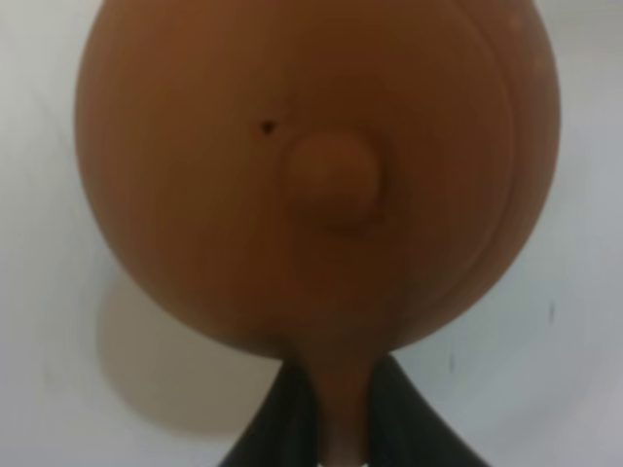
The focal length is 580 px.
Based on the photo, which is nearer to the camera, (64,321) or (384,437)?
(384,437)

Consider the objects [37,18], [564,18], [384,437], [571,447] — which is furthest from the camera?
[571,447]

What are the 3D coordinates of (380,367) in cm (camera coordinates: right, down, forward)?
(1.3, 2.4, 10.9)

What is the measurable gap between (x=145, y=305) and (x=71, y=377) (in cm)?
4.5

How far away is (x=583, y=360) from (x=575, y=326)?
0.072 feet

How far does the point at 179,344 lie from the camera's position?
0.888 feet

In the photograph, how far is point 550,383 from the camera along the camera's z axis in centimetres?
32.9

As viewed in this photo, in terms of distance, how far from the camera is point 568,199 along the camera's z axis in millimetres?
304

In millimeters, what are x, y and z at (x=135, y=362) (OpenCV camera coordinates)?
(-79, 57, 267)

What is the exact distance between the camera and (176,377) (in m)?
0.274

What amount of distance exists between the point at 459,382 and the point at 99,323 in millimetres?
187

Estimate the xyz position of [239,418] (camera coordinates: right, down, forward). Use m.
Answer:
(-0.034, 0.088, 0.287)

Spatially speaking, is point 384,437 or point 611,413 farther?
point 611,413

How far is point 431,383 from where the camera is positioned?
1.026 ft

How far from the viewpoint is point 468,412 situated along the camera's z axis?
1.058ft

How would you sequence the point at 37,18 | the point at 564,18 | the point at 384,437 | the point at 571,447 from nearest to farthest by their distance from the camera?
the point at 384,437, the point at 37,18, the point at 564,18, the point at 571,447

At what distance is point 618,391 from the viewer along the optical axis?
1.113ft

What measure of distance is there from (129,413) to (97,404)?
0.049ft

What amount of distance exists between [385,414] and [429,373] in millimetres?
228

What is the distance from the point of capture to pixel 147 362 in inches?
10.57

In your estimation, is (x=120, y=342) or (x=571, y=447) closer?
(x=120, y=342)

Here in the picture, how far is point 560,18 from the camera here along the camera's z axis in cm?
27.8
